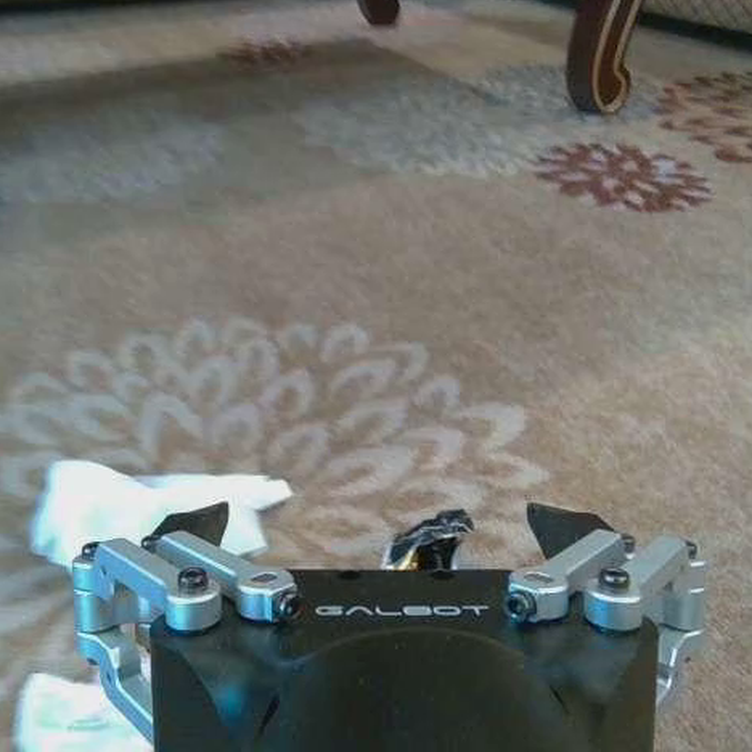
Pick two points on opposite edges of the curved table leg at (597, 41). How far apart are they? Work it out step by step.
Actual size ≈ 7.7 cm
Endpoints: (573, 37), (625, 47)
Size in the image = √((625 − 573)² + (47 − 37)²) = 53 px
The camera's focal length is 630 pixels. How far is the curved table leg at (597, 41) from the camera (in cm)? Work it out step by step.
Distance from the camera = focal length × actual size ÷ size in the image = 630 × 7.7 ÷ 53 = 91.5 cm
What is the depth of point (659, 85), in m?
1.08
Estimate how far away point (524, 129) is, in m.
0.91
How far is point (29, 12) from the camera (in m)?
1.57
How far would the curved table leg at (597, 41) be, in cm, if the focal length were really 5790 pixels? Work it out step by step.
Distance from the camera = focal length × actual size ÷ size in the image = 5790 × 7.7 ÷ 53 = 841.2 cm
